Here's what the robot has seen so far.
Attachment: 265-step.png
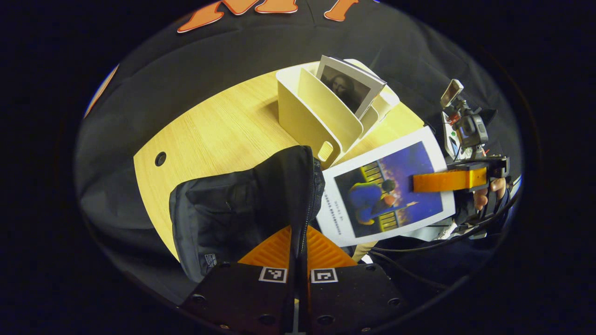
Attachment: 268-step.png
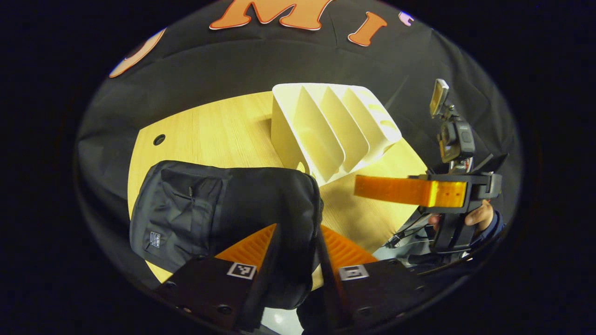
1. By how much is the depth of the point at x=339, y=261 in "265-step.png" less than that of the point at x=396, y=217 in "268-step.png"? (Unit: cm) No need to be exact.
29 cm
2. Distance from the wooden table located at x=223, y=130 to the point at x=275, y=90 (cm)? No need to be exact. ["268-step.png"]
~21 cm
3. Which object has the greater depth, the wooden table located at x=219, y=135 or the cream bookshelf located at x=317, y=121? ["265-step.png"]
the wooden table
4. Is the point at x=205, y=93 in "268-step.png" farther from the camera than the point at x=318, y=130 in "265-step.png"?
yes
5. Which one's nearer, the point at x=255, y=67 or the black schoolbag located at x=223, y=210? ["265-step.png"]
the black schoolbag located at x=223, y=210
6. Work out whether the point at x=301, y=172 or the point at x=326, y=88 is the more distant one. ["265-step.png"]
the point at x=326, y=88
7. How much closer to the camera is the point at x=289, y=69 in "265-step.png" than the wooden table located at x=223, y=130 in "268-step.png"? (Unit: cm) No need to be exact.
13 cm
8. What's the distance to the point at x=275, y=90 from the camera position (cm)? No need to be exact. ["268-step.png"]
~28 cm
